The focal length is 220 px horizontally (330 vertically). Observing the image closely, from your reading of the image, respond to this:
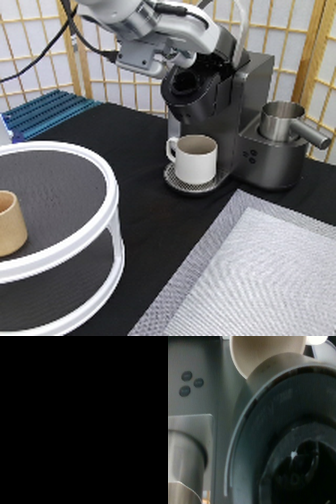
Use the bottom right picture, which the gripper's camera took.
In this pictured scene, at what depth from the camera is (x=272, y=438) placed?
13.4cm

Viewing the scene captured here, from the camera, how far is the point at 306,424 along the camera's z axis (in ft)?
0.41

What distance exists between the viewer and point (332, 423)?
13.2 centimetres

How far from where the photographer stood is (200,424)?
309mm

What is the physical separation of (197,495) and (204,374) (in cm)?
12.1

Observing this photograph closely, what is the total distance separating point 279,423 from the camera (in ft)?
0.43

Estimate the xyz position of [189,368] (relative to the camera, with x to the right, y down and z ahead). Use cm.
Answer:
(-9.9, -5.4, 34.5)

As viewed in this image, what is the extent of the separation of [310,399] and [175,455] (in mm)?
229

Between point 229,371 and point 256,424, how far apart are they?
0.707 feet

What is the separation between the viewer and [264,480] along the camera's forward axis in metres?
0.13

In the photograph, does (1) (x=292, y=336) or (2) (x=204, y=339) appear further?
(2) (x=204, y=339)

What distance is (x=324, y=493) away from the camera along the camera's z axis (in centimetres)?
15.6

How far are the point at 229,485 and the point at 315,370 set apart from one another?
7.0 cm

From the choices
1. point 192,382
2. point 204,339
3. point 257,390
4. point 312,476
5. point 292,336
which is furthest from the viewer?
point 204,339

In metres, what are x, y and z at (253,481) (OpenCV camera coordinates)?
(0.001, 0.025, 0.136)

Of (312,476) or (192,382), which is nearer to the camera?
(312,476)

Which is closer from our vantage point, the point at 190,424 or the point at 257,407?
the point at 257,407

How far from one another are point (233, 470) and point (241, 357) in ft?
0.61

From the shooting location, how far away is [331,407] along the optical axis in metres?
0.13

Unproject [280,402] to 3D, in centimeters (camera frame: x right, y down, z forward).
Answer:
(1.7, -0.7, 13.1)

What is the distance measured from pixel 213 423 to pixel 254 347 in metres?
0.10

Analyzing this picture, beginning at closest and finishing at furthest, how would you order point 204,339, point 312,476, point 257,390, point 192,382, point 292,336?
point 257,390 → point 312,476 → point 292,336 → point 192,382 → point 204,339

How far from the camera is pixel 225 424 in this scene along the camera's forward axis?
0.955 ft
